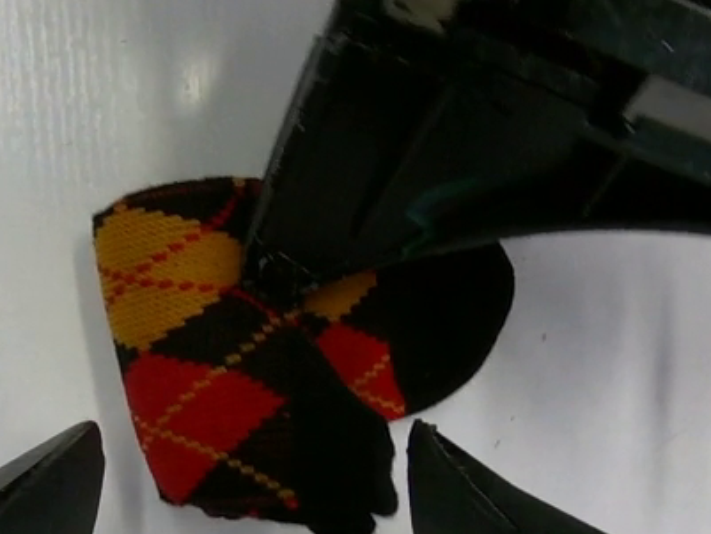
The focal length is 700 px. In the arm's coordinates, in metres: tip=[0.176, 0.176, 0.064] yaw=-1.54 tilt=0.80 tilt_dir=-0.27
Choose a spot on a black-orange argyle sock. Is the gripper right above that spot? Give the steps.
Black-orange argyle sock: pixel (259, 403)
Spot straight below the gripper: (236, 426)
Gap right in the picture ≈ 0.006 m
Gap up in the picture ≈ 0.005 m
Picture right, in the arm's axes = (cos(yaw), sin(yaw)) = (cos(-1.54), sin(-1.54)) = (0.031, -1.000)
Picture up, in the arm's axes = (-sin(yaw), cos(yaw)) = (1.000, 0.031)
Move = gap right × picture right + gap up × picture up = 0.006 × (0.031, -1.000) + 0.005 × (1.000, 0.031) = (0.005, -0.006) m
Goal = tip + move = (0.176, 0.176) + (0.005, -0.006) = (0.181, 0.170) m
Distance to move = √(0.005² + (-0.006)²) = 0.008 m
Lined up (within 0.02 m)? 0.008 < 0.02, so yes
